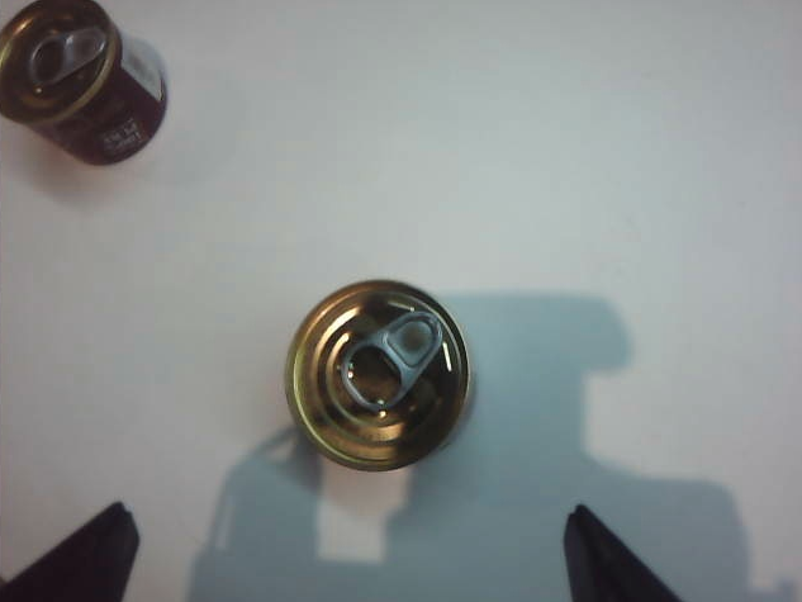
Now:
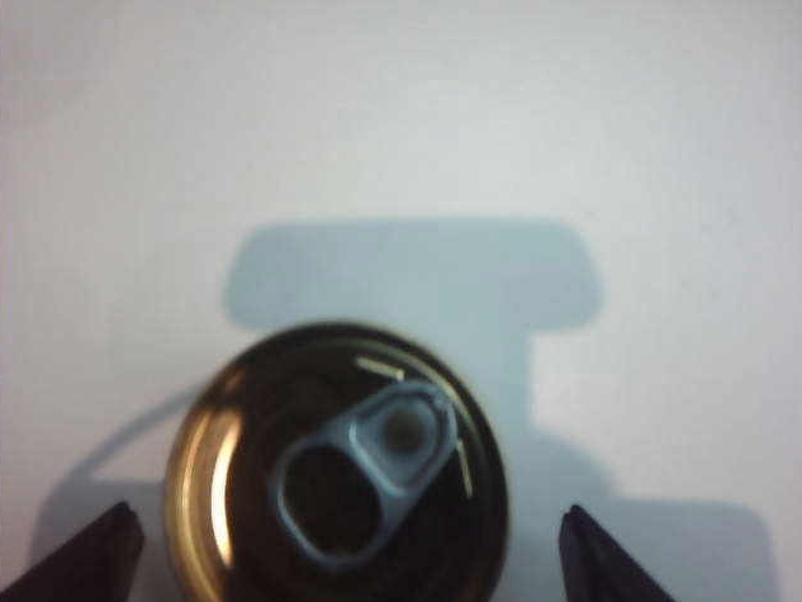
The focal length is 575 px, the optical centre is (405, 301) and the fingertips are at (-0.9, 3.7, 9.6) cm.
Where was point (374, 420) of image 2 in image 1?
[397, 332]
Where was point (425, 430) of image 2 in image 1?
[425, 337]
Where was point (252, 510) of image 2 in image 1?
[333, 382]
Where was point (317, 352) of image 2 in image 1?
[367, 298]
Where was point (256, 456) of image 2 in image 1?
[336, 357]
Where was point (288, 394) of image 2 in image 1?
[351, 321]
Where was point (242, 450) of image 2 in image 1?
[329, 352]
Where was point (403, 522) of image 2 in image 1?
[413, 385]
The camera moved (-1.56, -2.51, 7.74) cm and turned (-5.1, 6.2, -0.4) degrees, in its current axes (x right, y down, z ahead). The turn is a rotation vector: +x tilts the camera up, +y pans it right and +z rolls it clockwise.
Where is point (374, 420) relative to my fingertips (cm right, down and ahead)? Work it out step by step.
In image 1: (397, 332)
Lens distortion: small
With the camera's turn undone = (397, 332) rotated by (5.1, -6.2, 0.4) degrees = (334, 280)
Parallax in y = 280 - 420 = -140 px
Pixels from centre = 280 - 301 = -21 px
Depth = (focal length * move down - pixels from centre * move ahead) / parallax = (575 * (-2.51) - (-21) * 7.74) / (-140) = (-1443.25 - (-162.54)) / (-140) = -1280.71 / (-140) = 9.1 cm
Right of the camera = (x - centre x) * depth / focal length = (374 - 405) * 9.1 / 575 = -0.5 cm
Down from the camera = (y - centre y) * depth / focal length = (420 - 301) * 9.1 / 575 = 1.9 cm
From the fingertips = (right, down, depth) - fingertips = (-0.5, 1.9, 9.1) - (-0.9, 3.7, 9.6) = (0.4, -1.8, -0.5) cm
Would the fingertips close on that exact spot? maybe
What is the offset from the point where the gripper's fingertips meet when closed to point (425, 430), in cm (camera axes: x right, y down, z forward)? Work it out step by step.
In image 1: (425, 337)
Lens distortion: small
With the camera's turn undone = (425, 337) rotated by (5.1, -6.2, 0.4) degrees = (363, 286)
Parallax in y = 286 - 430 = -144 px
Pixels from centre = 286 - 301 = -15 px
Depth = (focal length * move down - pixels from centre * move ahead) / parallax = (575 * (-2.51) - (-15) * 7.74) / (-144) = (-1443.25 - (-116.1)) / (-144) = -1327.15 / (-144) = 9.2 cm
Right of the camera = (x - centre x) * depth / focal length = (425 - 405) * 9.2 / 575 = 0.3 cm
Down from the camera = (y - centre y) * depth / focal length = (430 - 301) * 9.2 / 575 = 2.1 cm
From the fingertips = (right, down, depth) - fingertips = (0.3, 2.1, 9.2) - (-0.9, 3.7, 9.6) = (1.2, -1.6, -0.4) cm
Would the fingertips close on that exact spot? maybe
